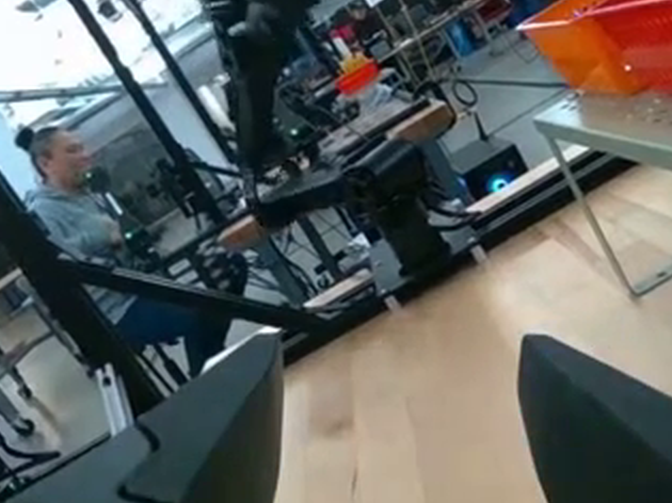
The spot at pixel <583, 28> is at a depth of 0.38 m.
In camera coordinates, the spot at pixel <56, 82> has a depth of 4.85 m.
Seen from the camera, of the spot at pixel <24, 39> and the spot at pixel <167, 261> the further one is the spot at pixel <24, 39>.
